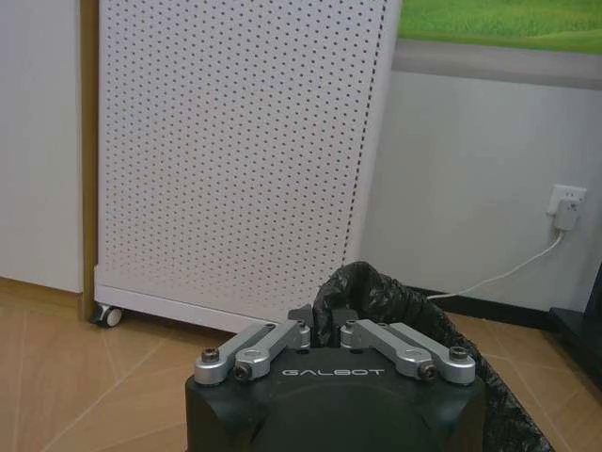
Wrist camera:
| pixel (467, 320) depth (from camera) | 112 cm |
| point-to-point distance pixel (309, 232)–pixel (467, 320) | 70 cm |
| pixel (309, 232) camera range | 70 cm |
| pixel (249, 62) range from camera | 65 cm |
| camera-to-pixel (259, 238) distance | 72 cm |
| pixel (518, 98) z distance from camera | 101 cm |
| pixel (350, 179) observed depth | 66 cm |
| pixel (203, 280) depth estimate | 76 cm |
